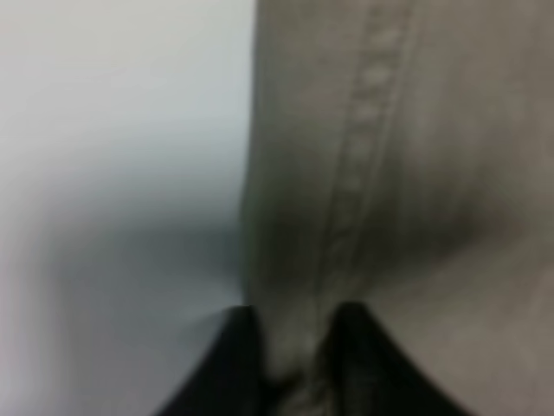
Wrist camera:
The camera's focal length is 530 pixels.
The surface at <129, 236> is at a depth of 12 centimetres.
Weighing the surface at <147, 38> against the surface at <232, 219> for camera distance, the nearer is the surface at <147, 38>.
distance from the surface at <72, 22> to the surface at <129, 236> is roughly 4 centimetres
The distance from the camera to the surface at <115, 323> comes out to 12 centimetres.
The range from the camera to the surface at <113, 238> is 12 centimetres.
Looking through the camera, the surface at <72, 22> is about 9 centimetres away.
